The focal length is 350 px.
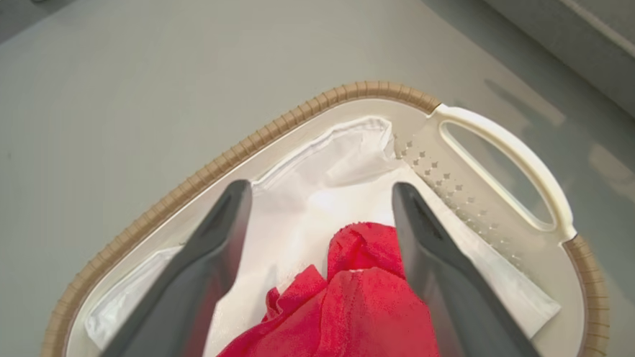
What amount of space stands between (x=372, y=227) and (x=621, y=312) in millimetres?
315

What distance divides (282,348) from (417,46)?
388 millimetres

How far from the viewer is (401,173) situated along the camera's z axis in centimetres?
30.7

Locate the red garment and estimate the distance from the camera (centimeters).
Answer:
(350, 328), 18.5 centimeters

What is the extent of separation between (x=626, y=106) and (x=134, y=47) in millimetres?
573

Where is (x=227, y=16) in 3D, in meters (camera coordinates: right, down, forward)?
(-0.115, -0.210, 0.444)

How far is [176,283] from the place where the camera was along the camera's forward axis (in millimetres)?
70

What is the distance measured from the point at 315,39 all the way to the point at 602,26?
0.975 ft

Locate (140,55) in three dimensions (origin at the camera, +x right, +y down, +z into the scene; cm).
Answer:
(-21.7, -15.2, 42.1)

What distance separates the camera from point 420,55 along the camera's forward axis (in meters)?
0.44

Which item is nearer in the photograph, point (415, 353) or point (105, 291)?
point (415, 353)

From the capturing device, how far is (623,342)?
0.34 metres

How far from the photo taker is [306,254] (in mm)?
299

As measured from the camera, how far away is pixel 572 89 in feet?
1.41

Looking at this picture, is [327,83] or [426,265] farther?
[327,83]

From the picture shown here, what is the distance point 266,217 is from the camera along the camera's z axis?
0.943ft

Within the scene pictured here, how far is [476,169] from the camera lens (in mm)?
251

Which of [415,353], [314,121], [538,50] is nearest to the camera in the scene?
[415,353]
